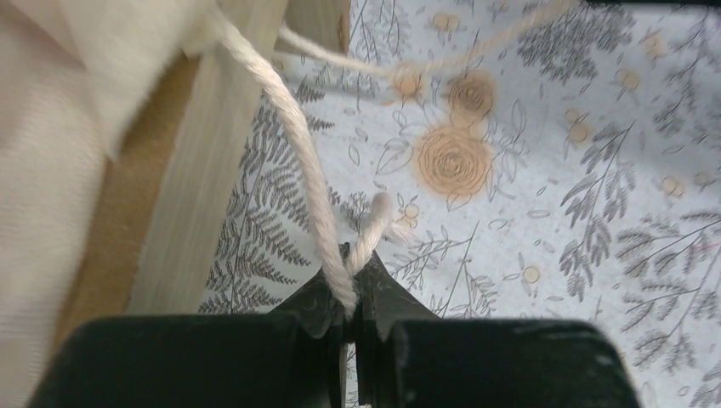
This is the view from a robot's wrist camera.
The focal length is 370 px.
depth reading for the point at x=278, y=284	0.20 m
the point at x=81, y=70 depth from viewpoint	0.08 m
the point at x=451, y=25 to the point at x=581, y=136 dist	0.10 m
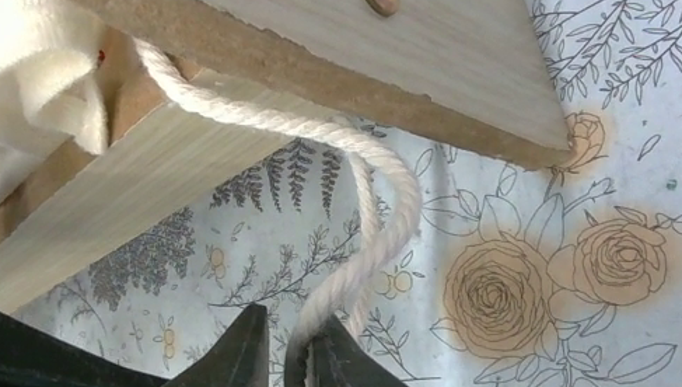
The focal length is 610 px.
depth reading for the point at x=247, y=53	0.10 m
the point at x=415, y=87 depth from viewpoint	0.13 m
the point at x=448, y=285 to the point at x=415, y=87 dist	0.11 m
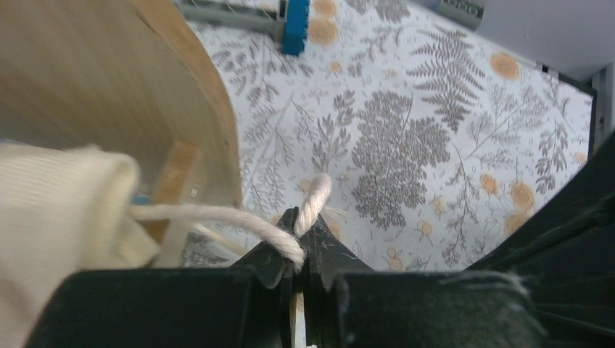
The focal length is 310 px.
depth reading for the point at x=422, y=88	0.36 m
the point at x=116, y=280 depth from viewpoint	0.03 m
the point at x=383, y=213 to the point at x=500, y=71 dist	0.26 m
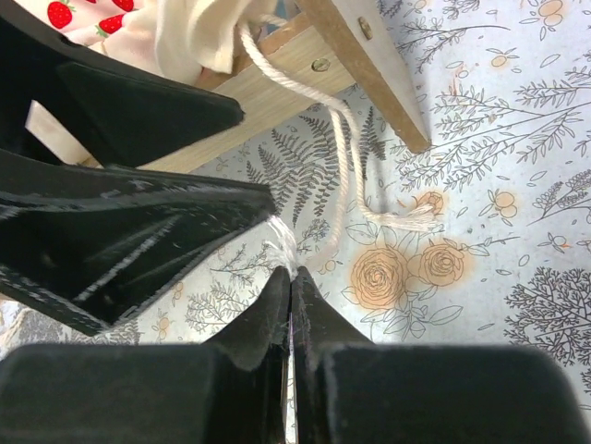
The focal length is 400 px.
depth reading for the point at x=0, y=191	0.10 m
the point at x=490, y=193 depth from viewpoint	0.24 m
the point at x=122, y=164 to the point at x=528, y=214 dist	0.22 m
